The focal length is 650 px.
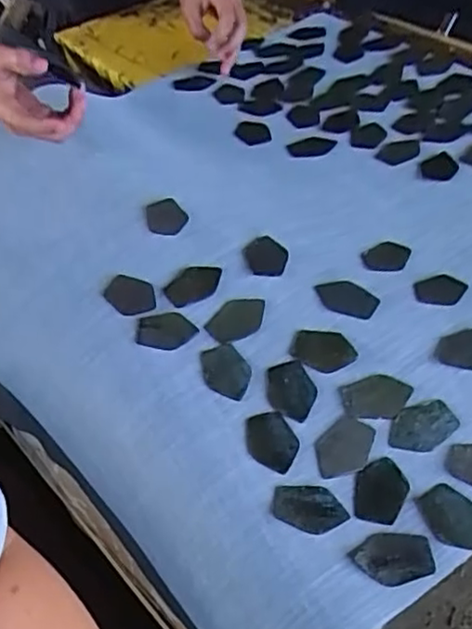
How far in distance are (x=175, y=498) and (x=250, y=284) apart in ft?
0.673

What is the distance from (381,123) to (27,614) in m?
0.722

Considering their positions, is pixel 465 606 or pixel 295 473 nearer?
pixel 465 606

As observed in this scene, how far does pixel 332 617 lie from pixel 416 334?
0.251m

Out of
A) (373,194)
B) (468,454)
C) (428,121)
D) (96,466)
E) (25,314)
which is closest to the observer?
(468,454)

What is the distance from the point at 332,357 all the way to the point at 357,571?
182 mm

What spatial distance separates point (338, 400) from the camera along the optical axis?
522 millimetres

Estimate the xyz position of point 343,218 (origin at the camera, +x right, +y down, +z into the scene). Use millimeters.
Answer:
(109, -93, 693)

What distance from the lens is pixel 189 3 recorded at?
39.42 inches

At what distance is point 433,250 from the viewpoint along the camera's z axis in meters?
0.653

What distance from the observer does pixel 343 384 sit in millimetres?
529

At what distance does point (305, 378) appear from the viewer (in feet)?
1.761

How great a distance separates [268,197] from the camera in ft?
2.350

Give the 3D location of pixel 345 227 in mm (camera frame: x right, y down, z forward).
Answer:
(110, -83, 684)

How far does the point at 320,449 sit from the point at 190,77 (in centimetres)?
66.0

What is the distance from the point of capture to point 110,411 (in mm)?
557

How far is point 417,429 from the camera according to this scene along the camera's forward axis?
49.8 centimetres

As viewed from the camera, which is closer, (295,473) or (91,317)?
(295,473)

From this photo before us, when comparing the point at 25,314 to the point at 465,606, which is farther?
the point at 25,314

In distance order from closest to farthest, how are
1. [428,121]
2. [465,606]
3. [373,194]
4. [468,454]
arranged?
[465,606]
[468,454]
[373,194]
[428,121]

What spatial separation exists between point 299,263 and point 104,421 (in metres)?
0.232

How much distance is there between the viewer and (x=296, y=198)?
71.5 centimetres

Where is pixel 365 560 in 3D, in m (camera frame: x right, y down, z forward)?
(0.092, 0.173, 0.432)
